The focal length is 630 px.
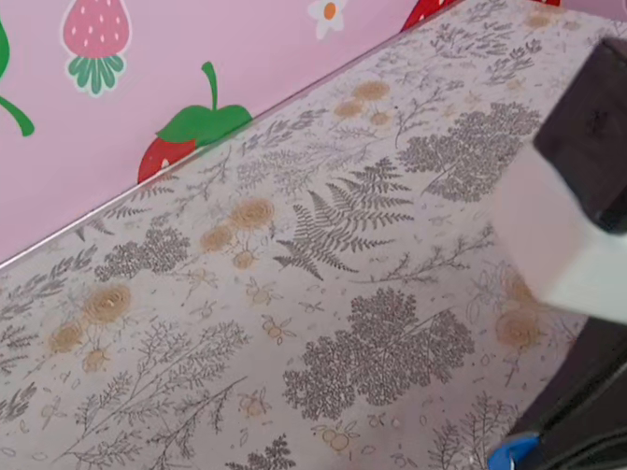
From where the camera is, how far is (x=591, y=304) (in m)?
0.14

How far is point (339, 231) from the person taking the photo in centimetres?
53.0

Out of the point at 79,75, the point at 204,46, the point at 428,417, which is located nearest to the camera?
the point at 428,417

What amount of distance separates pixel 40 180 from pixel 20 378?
0.639ft

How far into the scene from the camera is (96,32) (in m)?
0.55

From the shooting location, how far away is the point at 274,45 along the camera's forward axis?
2.270 ft

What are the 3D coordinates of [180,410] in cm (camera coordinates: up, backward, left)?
(-11.0, -41.8, 9.2)

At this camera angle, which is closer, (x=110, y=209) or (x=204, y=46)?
(x=110, y=209)

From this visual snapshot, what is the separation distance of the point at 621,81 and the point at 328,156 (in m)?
0.49

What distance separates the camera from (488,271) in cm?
48.0

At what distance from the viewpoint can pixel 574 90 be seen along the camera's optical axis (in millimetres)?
134

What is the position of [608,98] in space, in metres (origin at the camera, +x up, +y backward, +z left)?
(0.025, -0.128, -0.056)

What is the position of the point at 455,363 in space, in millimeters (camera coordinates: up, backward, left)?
(-78, -423, -89)

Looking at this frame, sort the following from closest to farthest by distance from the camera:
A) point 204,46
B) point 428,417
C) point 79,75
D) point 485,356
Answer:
point 428,417
point 485,356
point 79,75
point 204,46

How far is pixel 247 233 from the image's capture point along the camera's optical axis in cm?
54.1

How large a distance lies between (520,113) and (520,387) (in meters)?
0.30

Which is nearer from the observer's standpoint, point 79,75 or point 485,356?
point 485,356

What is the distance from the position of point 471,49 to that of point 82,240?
0.47m

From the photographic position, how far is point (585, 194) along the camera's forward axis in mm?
129

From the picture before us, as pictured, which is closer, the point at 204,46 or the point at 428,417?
the point at 428,417

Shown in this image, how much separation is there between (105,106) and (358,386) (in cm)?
35.4

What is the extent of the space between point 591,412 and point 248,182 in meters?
0.43

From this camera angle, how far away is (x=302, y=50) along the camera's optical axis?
0.72 meters
